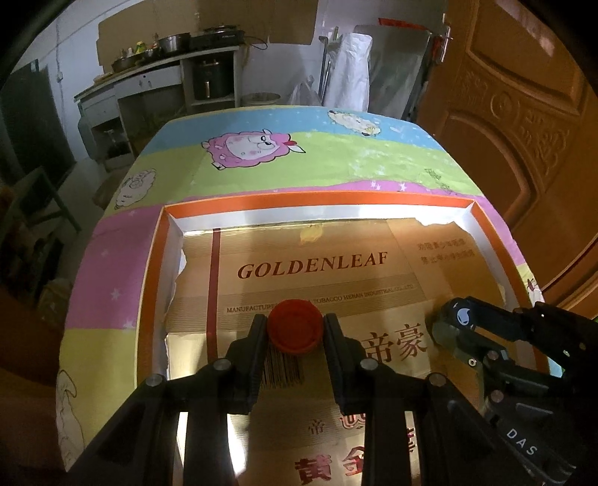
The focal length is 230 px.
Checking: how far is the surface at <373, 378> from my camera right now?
7 cm

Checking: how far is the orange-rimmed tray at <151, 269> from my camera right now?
12 cm

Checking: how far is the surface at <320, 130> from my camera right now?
30 cm

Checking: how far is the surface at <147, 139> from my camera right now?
120 cm

